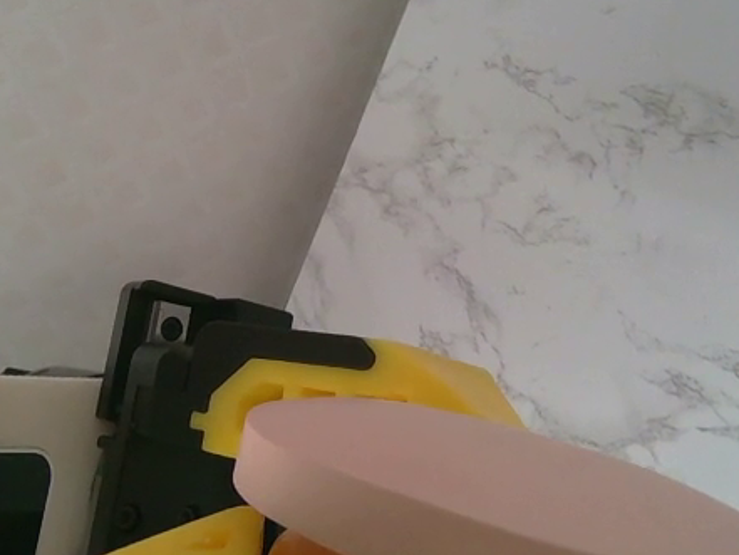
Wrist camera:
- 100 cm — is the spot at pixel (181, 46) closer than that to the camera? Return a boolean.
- true
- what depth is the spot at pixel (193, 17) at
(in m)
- 0.617 m
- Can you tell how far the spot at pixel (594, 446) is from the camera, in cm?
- 42.7 cm
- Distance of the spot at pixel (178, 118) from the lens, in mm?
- 642 mm
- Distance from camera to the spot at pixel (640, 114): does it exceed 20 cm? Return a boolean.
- true
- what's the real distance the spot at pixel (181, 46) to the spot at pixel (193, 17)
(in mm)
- 29 mm
